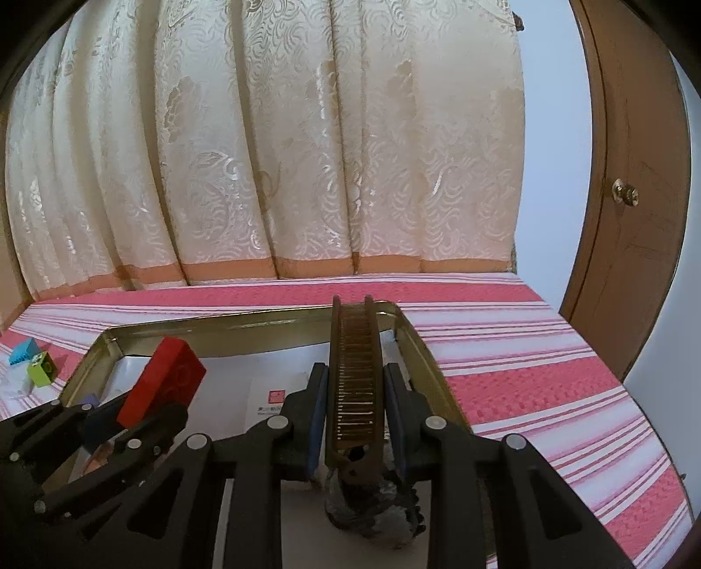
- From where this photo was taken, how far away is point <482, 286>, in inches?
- In this image, the depth of point <482, 286> is roughly 14.1 in.
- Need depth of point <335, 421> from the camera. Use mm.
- Seen from the camera, point <335, 421> lies at a depth of 101 mm.
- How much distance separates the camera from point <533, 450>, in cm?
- From the lens, point <533, 450> is about 5.8 cm away.
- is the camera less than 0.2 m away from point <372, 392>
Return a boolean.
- true
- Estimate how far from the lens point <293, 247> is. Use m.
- Point <293, 247> appears at a camera distance of 0.360 m.
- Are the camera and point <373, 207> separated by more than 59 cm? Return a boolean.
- false
